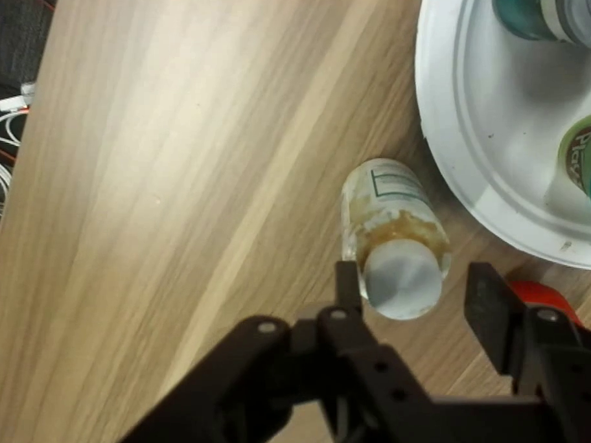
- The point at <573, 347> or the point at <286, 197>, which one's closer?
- the point at <573, 347>
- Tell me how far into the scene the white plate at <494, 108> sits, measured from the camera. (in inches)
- 8.7 inches
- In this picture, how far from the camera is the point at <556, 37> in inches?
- 6.6 inches
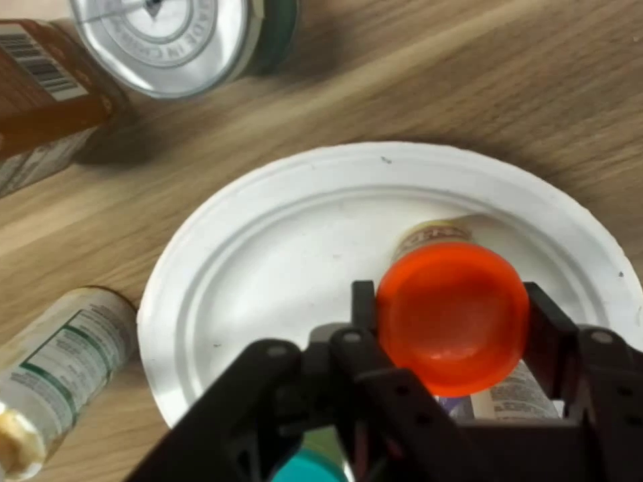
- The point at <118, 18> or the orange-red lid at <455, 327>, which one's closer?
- the point at <118, 18>
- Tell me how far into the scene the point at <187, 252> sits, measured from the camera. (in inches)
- 7.9 inches
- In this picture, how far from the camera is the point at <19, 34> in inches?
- 6.7 inches
